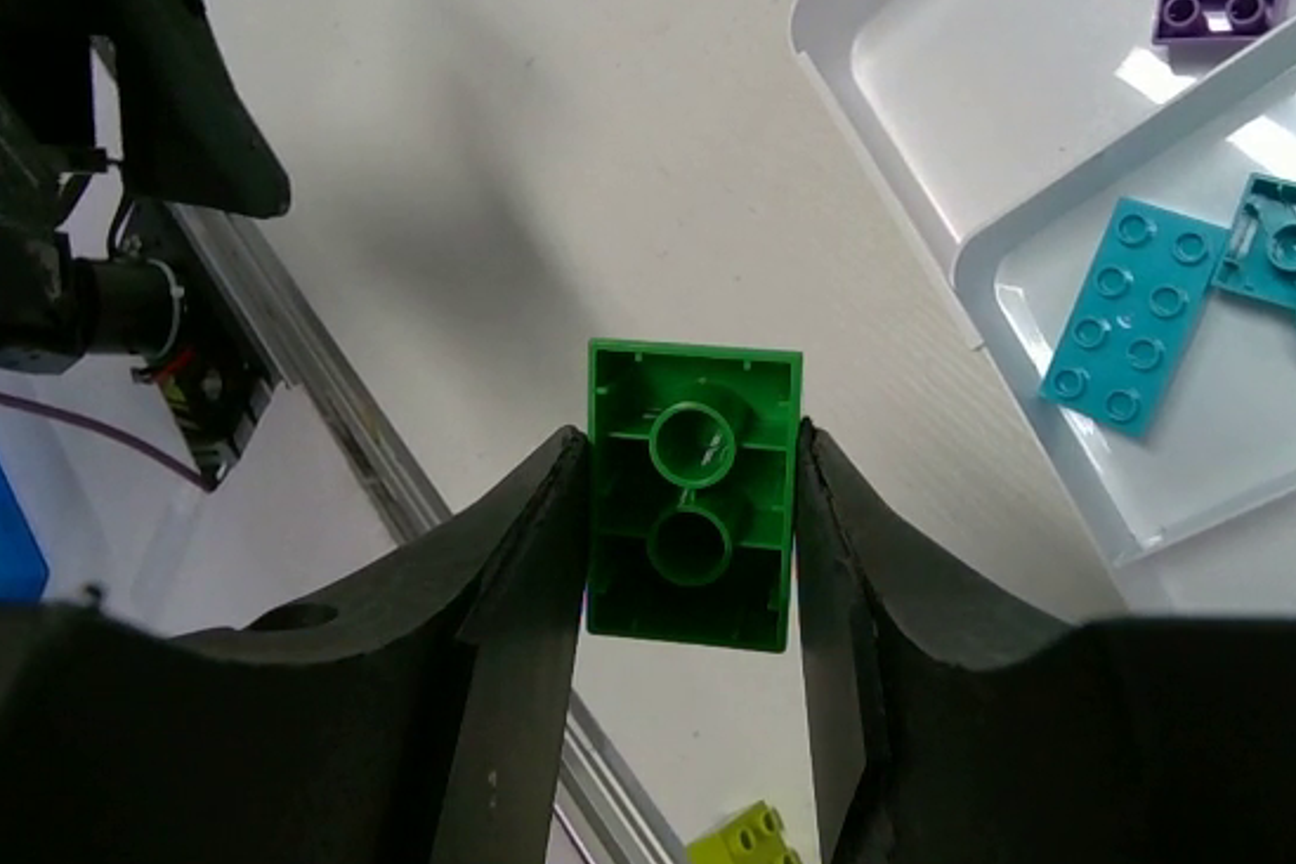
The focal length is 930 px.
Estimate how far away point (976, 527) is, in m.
0.315
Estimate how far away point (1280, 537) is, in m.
0.261
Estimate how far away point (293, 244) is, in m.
0.560
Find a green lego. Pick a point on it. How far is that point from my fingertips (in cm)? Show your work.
Where the fingertips would meet: pixel (695, 449), depth ~ 14.9 cm
Green lego: pixel (695, 426), depth ~ 13.9 cm
Ahead = object depth - fingertip depth = 13.9 - 14.9 = -1.0 cm
Right of the fingertips ~ 0.0 cm
Down from the fingertips ~ -0.5 cm
Straight-line distance = sqrt(ahead**2 + right**2 + down**2) = sqrt((-1.0)**2 + 0.0**2 + (-0.5)**2) = 1.1 cm
